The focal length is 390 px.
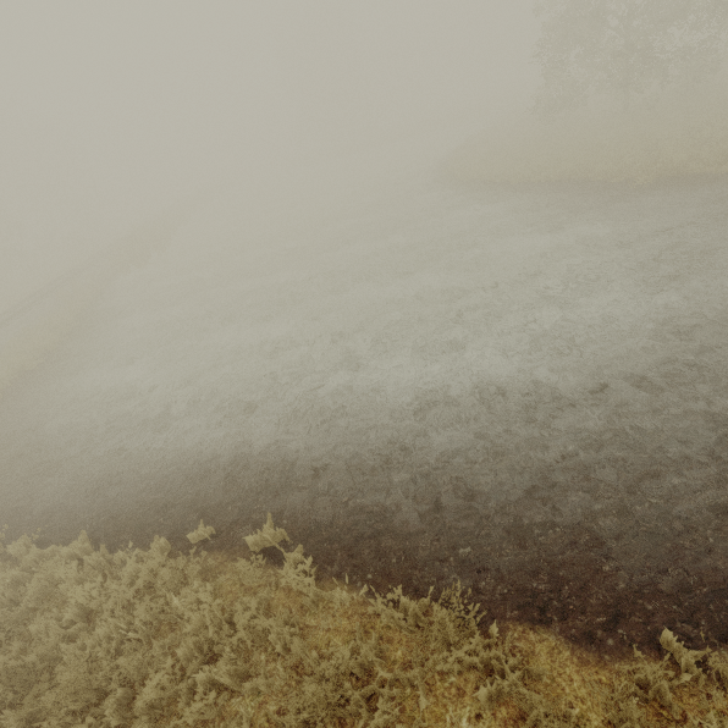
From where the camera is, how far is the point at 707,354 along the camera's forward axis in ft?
22.1

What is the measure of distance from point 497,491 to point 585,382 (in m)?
2.86

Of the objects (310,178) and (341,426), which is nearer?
(341,426)

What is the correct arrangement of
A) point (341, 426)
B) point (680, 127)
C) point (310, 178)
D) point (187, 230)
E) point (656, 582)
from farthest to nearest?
point (310, 178)
point (187, 230)
point (680, 127)
point (341, 426)
point (656, 582)

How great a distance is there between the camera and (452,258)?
13496 millimetres

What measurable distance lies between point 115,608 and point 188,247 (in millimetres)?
28559

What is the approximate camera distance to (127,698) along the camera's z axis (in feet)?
15.0

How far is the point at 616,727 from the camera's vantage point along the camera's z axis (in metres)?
3.32

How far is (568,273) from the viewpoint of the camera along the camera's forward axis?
34.3 ft

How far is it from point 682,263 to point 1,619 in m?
14.7

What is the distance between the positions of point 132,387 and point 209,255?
1509cm

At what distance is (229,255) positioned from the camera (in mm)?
23255

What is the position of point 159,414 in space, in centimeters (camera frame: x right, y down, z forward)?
(-534, 133, 1016)

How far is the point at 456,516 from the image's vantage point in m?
5.48

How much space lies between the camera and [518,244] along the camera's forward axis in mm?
12837

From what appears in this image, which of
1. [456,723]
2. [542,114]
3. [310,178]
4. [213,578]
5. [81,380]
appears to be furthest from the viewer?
[310,178]

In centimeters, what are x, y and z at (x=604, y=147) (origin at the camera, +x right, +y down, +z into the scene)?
(1035, -934, 1713)

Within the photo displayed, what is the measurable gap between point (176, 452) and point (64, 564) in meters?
2.73

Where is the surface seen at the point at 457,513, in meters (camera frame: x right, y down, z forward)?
(1.33, 2.13, 5.51)

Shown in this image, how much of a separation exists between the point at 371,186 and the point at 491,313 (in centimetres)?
2254

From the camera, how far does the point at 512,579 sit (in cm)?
459

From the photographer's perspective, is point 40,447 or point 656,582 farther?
point 40,447

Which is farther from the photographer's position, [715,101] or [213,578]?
[715,101]
